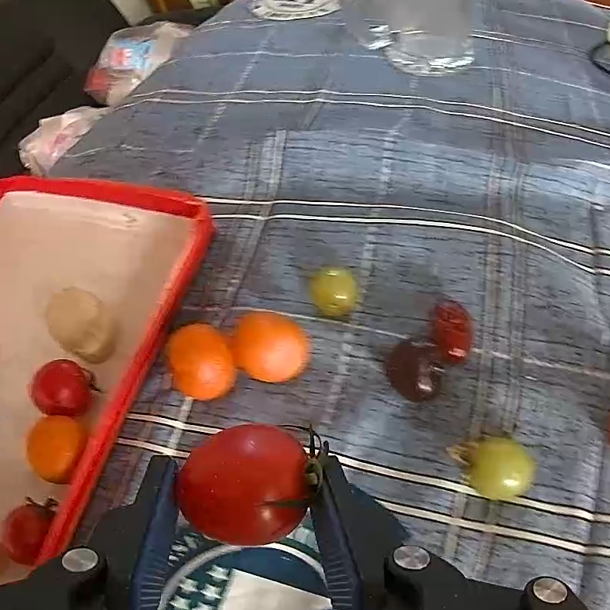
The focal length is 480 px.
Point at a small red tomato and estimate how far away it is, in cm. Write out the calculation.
Pixel: (63, 385)
Opposite edges: (61, 415), (63, 359)
Size in pixels = sqrt((63 - 61)^2 + (415 - 359)^2) = 56 px
True size ≈ 2.9 cm
Distance = focal length * true size / size in pixels = 480 * 2.9 / 56 = 24.9 cm
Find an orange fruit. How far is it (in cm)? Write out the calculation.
Pixel: (200, 357)
Opposite edges: (190, 325), (210, 399)
Size in pixels = sqrt((210 - 190)^2 + (399 - 325)^2) = 77 px
True size ≈ 3.6 cm
Distance = focal length * true size / size in pixels = 480 * 3.6 / 77 = 22.4 cm
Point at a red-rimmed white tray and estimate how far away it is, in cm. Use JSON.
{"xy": [32, 238], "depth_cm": 32.6}
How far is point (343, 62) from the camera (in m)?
0.368
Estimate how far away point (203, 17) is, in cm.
99.7
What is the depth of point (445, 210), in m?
0.253
